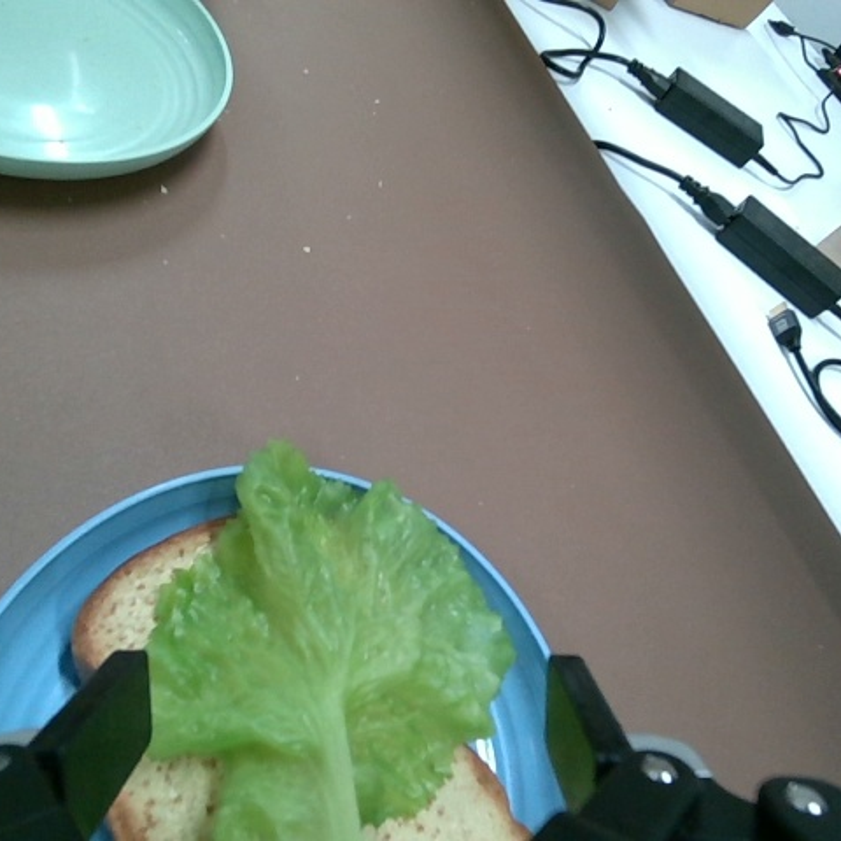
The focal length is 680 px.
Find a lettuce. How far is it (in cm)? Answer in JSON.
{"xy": [330, 649], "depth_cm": 19.4}
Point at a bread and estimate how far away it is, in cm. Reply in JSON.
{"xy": [167, 801], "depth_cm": 16.9}
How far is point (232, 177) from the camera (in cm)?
34.9
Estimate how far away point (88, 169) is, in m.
0.282
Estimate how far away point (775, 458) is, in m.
0.427
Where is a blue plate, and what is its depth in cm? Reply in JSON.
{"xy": [11, 678], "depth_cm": 18.2}
